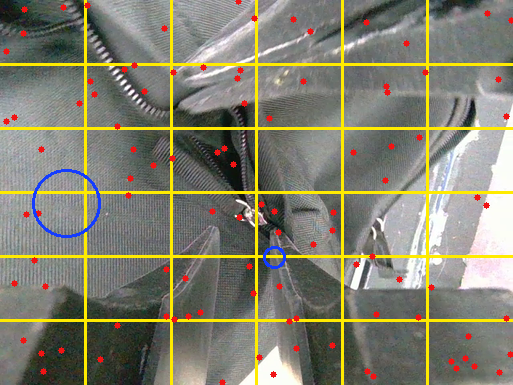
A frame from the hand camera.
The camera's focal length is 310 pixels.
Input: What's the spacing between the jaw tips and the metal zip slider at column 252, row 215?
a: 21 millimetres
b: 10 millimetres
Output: b
